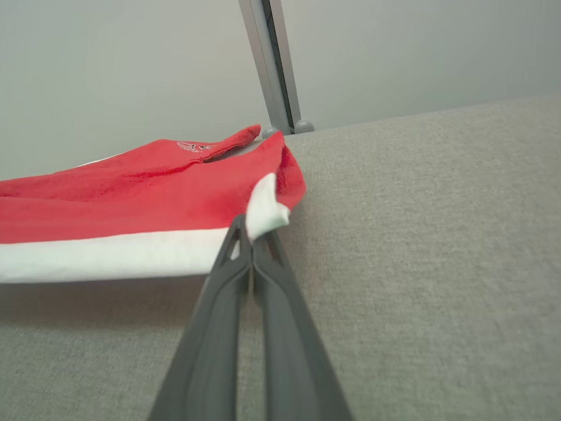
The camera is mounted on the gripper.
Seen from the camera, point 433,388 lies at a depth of 11.1 cm.
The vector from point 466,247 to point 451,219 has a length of 2.1 cm.
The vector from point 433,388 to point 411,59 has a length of 53.0 cm.
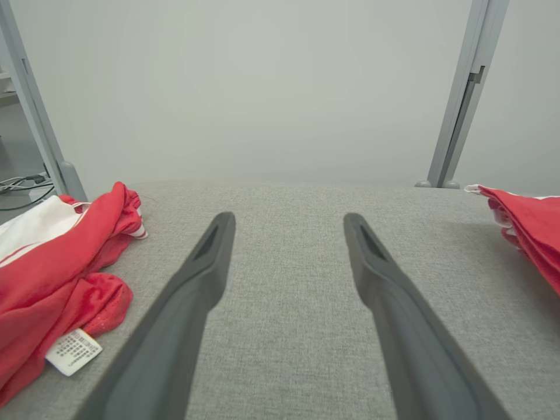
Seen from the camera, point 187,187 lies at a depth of 41.7 cm.
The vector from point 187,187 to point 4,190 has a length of 122.0 cm.
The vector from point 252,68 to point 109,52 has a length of 32.5 cm.
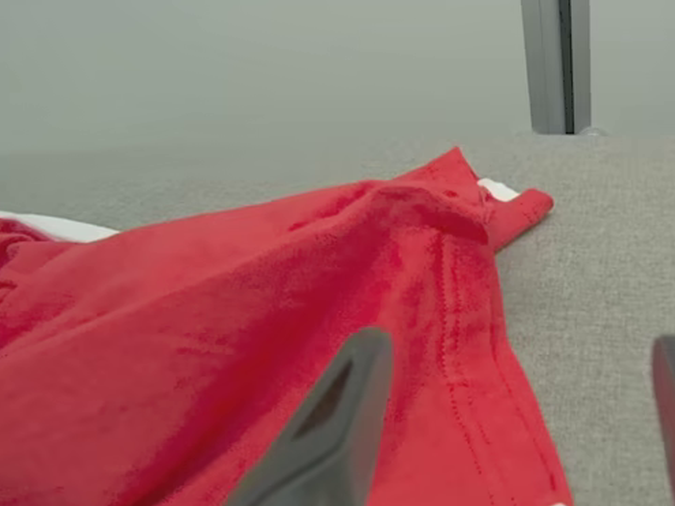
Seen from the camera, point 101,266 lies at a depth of 26.6 cm.
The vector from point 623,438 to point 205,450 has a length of 12.0 cm.
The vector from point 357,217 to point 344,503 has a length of 14.4 cm.
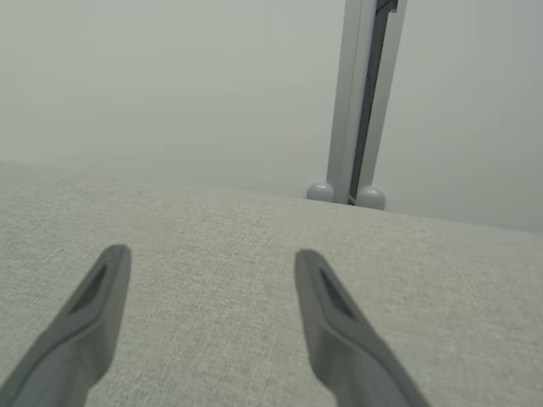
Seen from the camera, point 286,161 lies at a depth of 63.2 cm.
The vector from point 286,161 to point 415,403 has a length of 57.4 cm.
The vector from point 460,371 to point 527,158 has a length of 45.0 cm.
